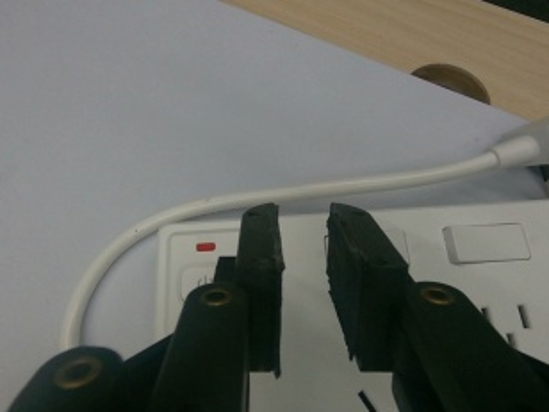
Q1. On the horizontal interval spanning the centers of the button at 485,243 and the red indicator, which end, left or right, is the button at 485,243 at?
A) left
B) right
A1. B

Q2. If the image were flipped top-to-bottom, would the button at 485,243 lie to the right or left of the red indicator?
A) left
B) right
A2. B

